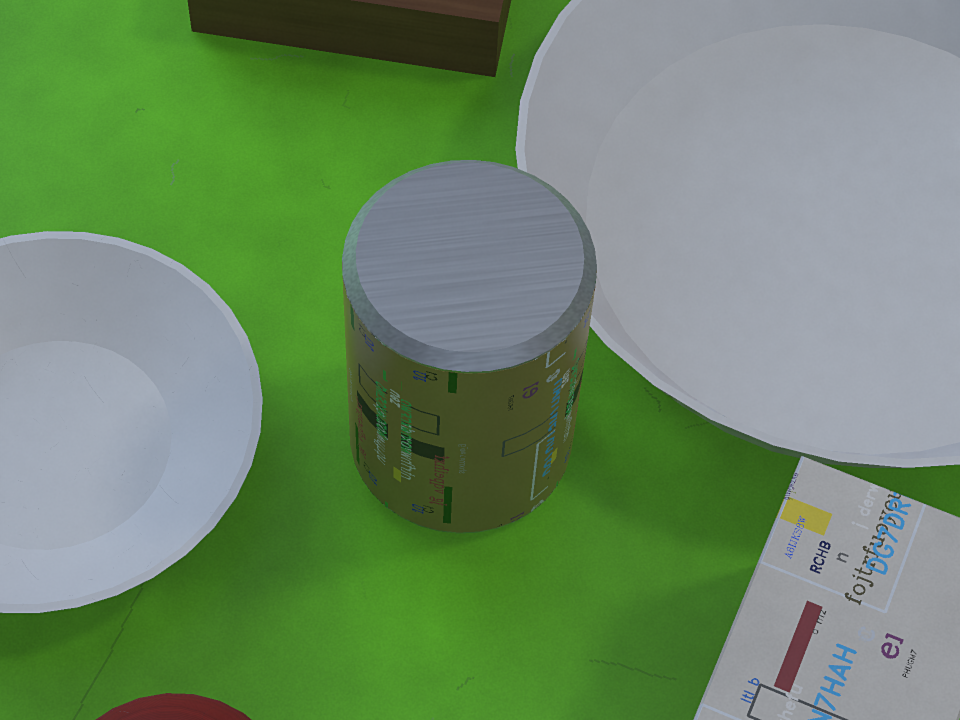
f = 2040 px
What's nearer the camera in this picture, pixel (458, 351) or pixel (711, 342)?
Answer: Pixel (458, 351).
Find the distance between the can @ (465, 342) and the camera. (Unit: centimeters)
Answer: 57.4cm.
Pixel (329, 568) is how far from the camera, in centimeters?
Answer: 65.7cm.
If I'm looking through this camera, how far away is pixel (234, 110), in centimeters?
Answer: 75.2cm.
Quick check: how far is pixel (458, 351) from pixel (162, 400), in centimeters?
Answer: 15.0cm.
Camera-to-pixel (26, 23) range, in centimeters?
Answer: 77.0cm.
